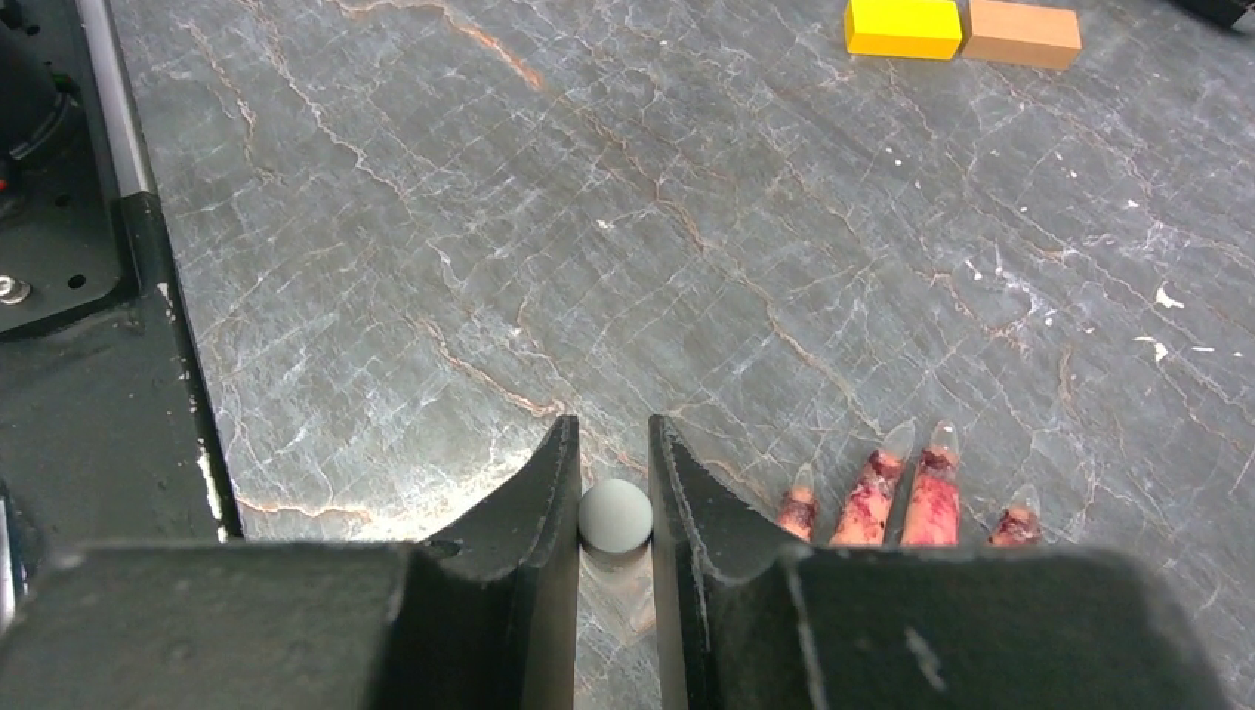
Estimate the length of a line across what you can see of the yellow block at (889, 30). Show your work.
Real span ≈ 5.3 cm
Opposite edges: (845, 30), (961, 30)
Span in the image = 961 − 845 = 116 px
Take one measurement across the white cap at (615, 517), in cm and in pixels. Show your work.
Real span ≈ 1.4 cm
Opposite edges: (615, 479), (615, 553)
Span in the image = 553 − 479 = 74 px
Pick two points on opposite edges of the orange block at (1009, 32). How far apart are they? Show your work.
Real span ≈ 5.0 cm
Opposite edges: (970, 27), (1080, 42)
Span in the image = √((1080 − 970)² + (42 − 27)²) = 111 px
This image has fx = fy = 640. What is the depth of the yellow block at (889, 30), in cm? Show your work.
Depth = focal length × real span ÷ span in the image = 640 × 5.3 ÷ 116 = 29.2 cm
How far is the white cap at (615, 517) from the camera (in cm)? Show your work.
Depth = focal length × real span ÷ span in the image = 640 × 1.4 ÷ 74 = 12.1 cm
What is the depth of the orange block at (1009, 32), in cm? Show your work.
Depth = focal length × real span ÷ span in the image = 640 × 5.0 ÷ 111 = 28.8 cm
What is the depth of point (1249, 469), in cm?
22.7
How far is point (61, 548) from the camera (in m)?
0.202
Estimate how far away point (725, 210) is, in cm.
26.5
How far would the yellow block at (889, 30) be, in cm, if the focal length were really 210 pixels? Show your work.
Depth = focal length × real span ÷ span in the image = 210 × 5.3 ÷ 116 = 9.6 cm
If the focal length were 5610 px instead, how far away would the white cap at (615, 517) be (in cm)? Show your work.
Depth = focal length × real span ÷ span in the image = 5610 × 1.4 ÷ 74 = 106.1 cm
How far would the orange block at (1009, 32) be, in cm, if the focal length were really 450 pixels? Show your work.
Depth = focal length × real span ÷ span in the image = 450 × 5.0 ÷ 111 = 20.3 cm
